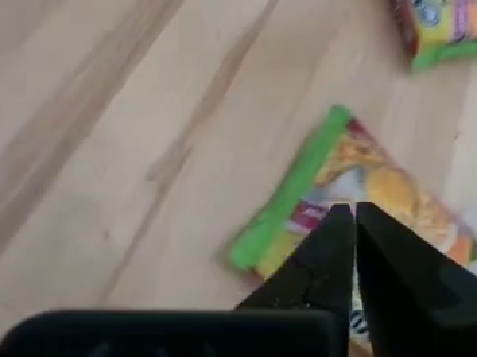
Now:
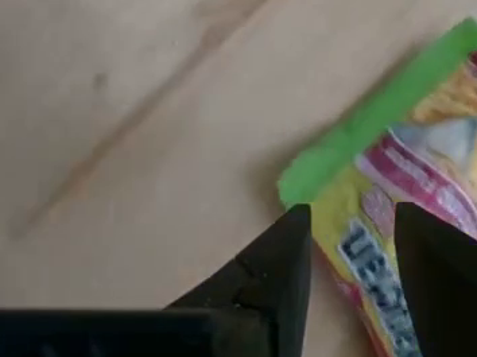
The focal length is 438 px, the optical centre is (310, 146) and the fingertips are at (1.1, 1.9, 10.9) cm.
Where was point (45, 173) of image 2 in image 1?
[90, 295]
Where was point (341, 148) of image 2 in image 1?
[272, 220]
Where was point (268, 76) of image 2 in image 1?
[206, 195]
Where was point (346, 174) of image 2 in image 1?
[282, 236]
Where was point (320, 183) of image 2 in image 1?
[263, 248]
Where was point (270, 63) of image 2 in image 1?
[204, 188]
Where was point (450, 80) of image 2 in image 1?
[335, 148]
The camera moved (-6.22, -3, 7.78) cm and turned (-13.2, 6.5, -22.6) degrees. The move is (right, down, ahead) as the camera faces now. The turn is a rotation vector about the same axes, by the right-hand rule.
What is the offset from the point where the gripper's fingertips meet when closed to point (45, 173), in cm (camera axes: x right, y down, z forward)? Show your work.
Match in image 1: (90, 295)
Lens distortion: small
Without the rotation = (90, 295) rotated by (13.2, -6.5, 22.6) degrees = (9, 90)
Parallax in y = 90 - 173 = -83 px
Pixels from centre = 90 - 146 = -56 px
Depth = (focal length * move down - pixels from centre * move ahead) / parallax = (438 * (-3) - (-56) * 7.78) / (-83) = (-1314 - (-435.68)) / (-83) = -878.32 / (-83) = 10.6 cm
Right of the camera = (x - centre x) * depth / focal length = (45 - 310) * 10.6 / 438 = -6.4 cm
Down from the camera = (y - centre y) * depth / focal length = (173 - 146) * 10.6 / 438 = 0.7 cm
Offset = (right, down, depth) - fingertips = (-6.4, 0.7, 10.6) - (1.1, 1.9, 10.9) = (-7.5, -1.2, -0.3) cm
Would closing now pinch that exact spot? no
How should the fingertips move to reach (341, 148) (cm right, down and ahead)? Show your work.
Match in image 1: (272, 220)
Lens distortion: small
Without the rotation = (272, 220) rotated by (13.2, -6.5, 22.6) degrees = (217, 91)
Parallax in x = 217 - 341 = -124 px
Pixels from centre = 217 - 310 = -93 px
Depth = (focal length * move right - pixels from centre * move ahead) / parallax = (438 * (-6.22) - (-93) * 7.78) / (-124) = (-2724.36 - (-723.54)) / (-124) = -2000.82 / (-124) = 16.1 cm
Right of the camera = (x - centre x) * depth / focal length = (341 - 310) * 16.1 / 438 = 1.1 cm
Down from the camera = (y - centre y) * depth / focal length = (148 - 146) * 16.1 / 438 = 0.1 cm
Offset = (right, down, depth) - fingertips = (1.1, 0.1, 16.1) - (1.1, 1.9, 10.9) = (0.0, -1.8, 5.2) cm
Would closing now pinch that exact spot? no
